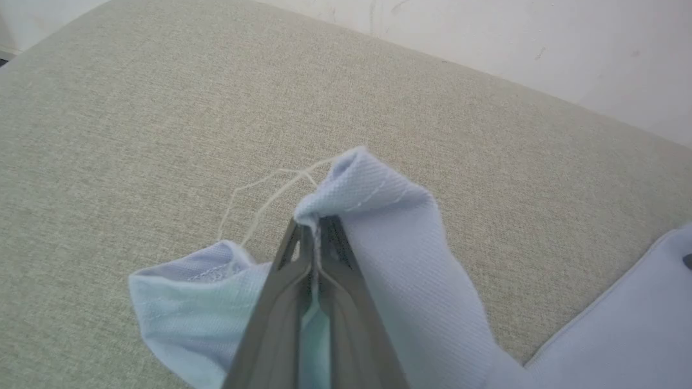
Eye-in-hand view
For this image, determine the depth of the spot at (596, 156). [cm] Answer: around 28.7 cm
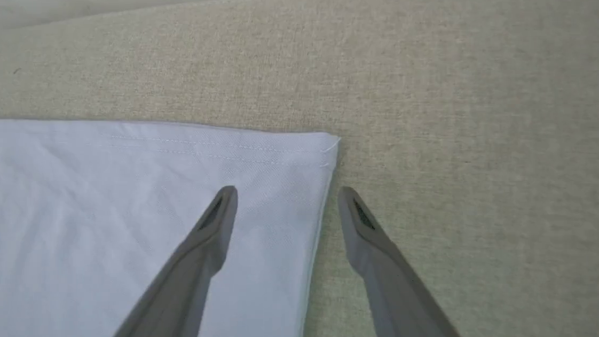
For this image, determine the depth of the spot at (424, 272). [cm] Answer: around 13.5 cm
